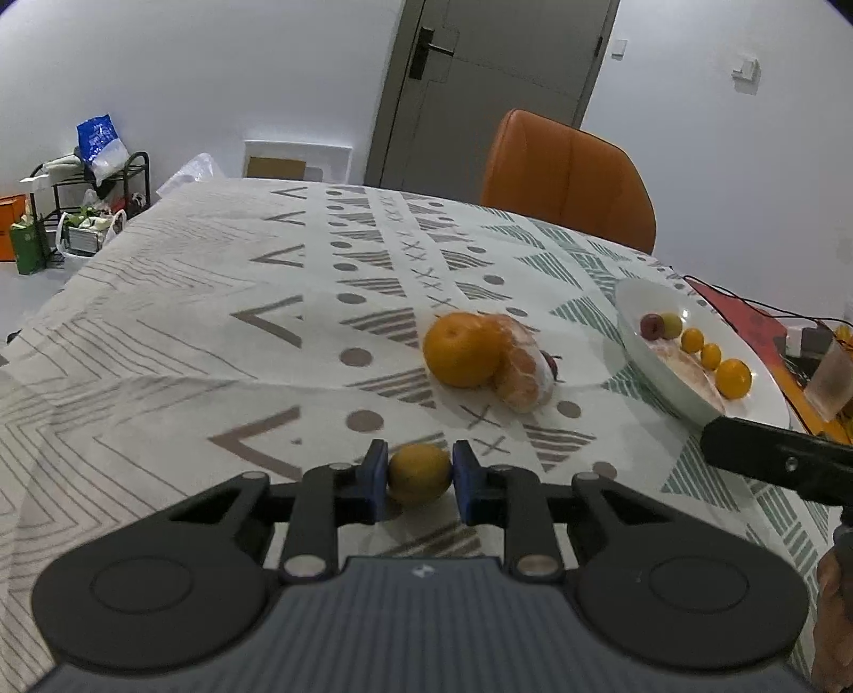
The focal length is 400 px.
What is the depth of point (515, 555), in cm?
6.2
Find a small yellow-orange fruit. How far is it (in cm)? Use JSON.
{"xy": [419, 475], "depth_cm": 12.8}
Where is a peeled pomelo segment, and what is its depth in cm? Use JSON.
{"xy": [525, 381], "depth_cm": 20.1}
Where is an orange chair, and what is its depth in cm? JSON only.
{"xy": [564, 176], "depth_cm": 74.2}
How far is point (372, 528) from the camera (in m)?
0.14
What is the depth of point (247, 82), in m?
1.17
